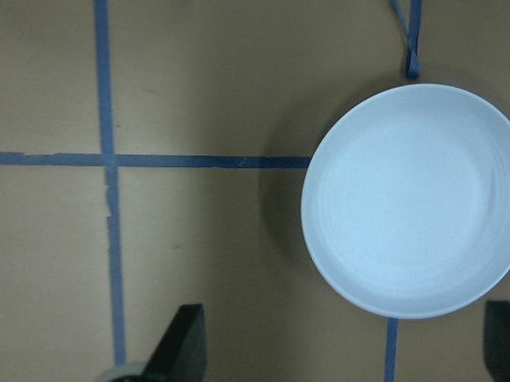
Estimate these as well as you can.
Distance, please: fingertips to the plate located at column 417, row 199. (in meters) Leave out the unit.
0.305
